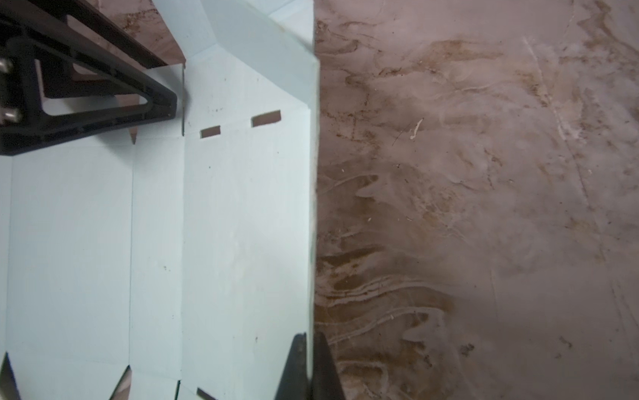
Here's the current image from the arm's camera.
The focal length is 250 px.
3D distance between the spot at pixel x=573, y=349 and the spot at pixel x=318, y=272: 160mm.
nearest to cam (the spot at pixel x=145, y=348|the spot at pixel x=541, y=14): The spot at pixel x=145, y=348.
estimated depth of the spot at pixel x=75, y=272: 167mm.
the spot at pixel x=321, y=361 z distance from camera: 77mm.
